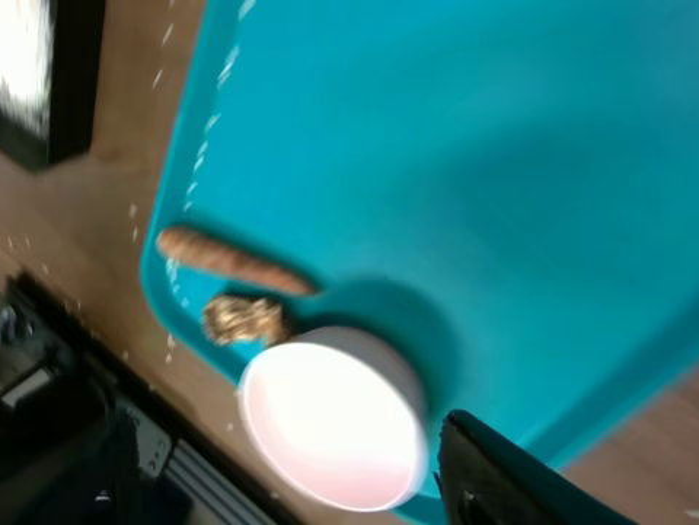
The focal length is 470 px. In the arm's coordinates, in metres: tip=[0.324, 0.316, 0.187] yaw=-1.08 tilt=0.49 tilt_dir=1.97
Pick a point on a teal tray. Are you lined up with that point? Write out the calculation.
Teal tray: at (481, 158)
Going straight down, the gripper lands at: (457, 207)
Error right in the image ≈ 0.007 m
Error up in the image ≈ 0.027 m
Image right, in the arm's axes = (cos(yaw), sin(yaw)) = (cos(-1.08), sin(-1.08)) = (0.471, -0.882)
Image up, in the arm's axes = (-sin(yaw), cos(yaw)) = (0.882, 0.471)
Move = error right × image right + error up × image up = 0.007 × (0.471, -0.882) + 0.027 × (0.882, 0.471) = (0.027, 0.007) m
Target = tip + move = (0.324, 0.316) + (0.027, 0.007) = (0.351, 0.323) m
Distance to move = √(0.027² + 0.007²) = 0.028 m
Lined up (within 0.02 m)? 0.028 ≥ 0.02, so no
